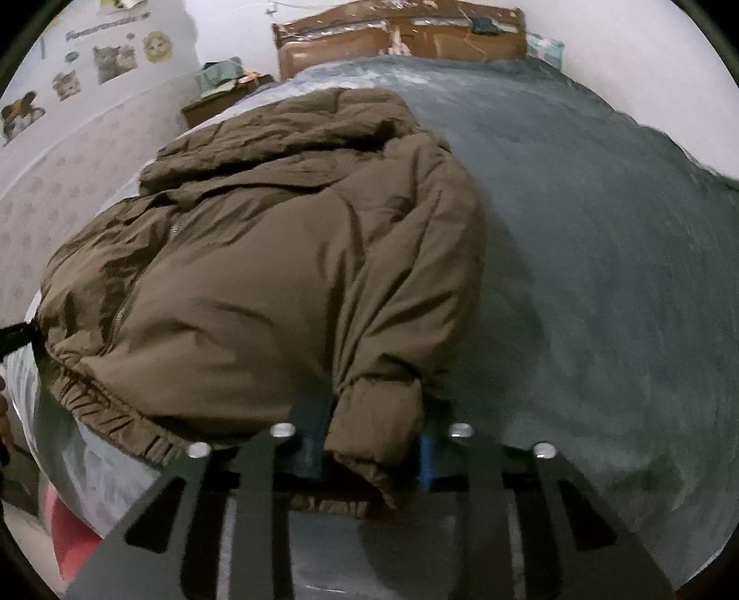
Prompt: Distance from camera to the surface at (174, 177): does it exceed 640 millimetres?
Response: Nope.

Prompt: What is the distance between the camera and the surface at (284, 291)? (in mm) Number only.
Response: 121

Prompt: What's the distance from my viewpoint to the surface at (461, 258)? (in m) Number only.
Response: 0.121

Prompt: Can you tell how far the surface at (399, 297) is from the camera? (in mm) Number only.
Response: 108

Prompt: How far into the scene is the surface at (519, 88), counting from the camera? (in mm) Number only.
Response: 693

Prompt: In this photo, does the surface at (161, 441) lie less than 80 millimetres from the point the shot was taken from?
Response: Nope.

